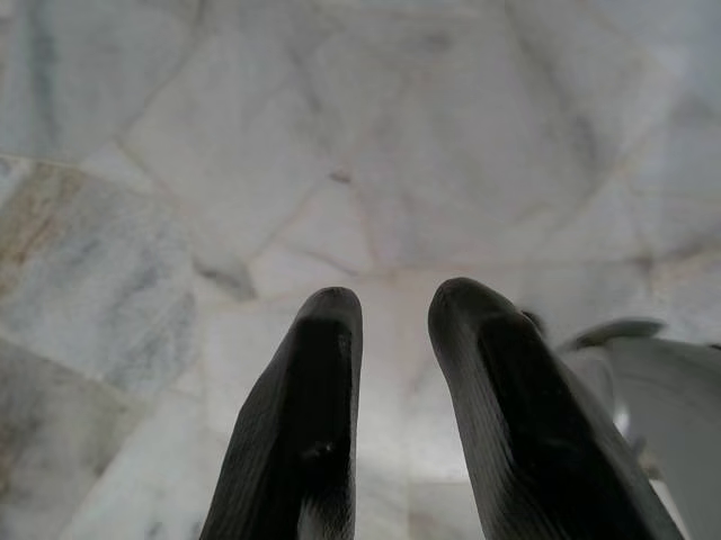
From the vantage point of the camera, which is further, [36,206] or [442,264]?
[36,206]

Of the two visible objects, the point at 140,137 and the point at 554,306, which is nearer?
the point at 554,306

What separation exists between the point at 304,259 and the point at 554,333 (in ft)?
1.296

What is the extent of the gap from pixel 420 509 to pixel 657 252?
51.5 centimetres

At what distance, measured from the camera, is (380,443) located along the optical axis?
0.701 m

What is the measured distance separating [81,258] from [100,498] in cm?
42.4

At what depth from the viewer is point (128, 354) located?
30.40 inches

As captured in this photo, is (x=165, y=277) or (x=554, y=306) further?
(x=165, y=277)

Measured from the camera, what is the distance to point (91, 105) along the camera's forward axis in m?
0.843

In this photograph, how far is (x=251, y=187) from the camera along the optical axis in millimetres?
751

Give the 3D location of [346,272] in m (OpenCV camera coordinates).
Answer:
(-0.029, 0.002, 0.717)

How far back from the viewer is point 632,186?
0.664 meters

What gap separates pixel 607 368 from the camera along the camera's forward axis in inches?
12.20

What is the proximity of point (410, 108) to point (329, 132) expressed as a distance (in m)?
0.133

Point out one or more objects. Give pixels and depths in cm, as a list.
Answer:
- marble floor [338,135]: 72.8 cm

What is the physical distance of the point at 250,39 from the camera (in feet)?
2.620

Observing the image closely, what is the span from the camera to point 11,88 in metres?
0.862

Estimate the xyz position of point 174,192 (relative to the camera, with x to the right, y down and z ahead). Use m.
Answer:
(-0.327, -0.135, 0.782)
